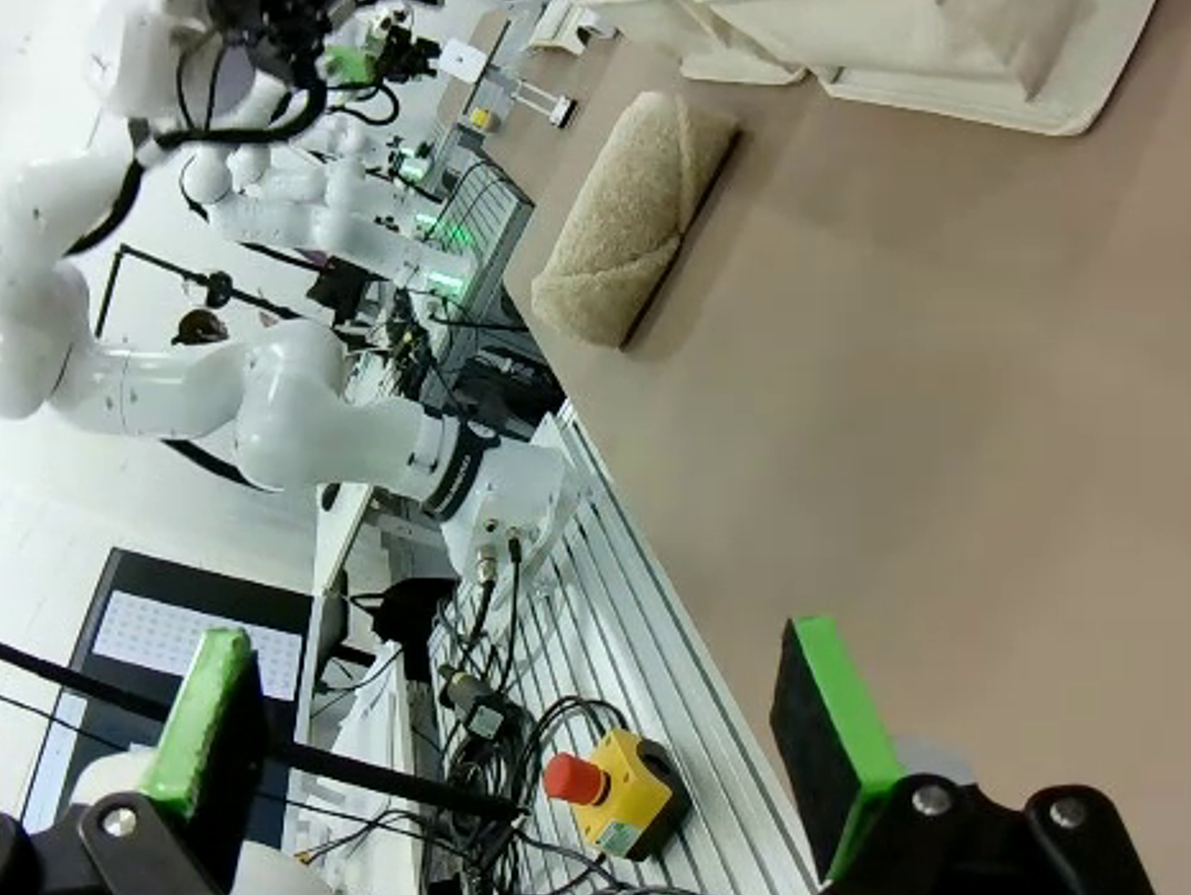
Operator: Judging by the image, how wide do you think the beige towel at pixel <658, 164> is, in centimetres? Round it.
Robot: 9 centimetres, roughly.
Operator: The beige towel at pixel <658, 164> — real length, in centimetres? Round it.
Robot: Estimated 20 centimetres.
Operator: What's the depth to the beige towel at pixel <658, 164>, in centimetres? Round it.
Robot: Estimated at 70 centimetres.
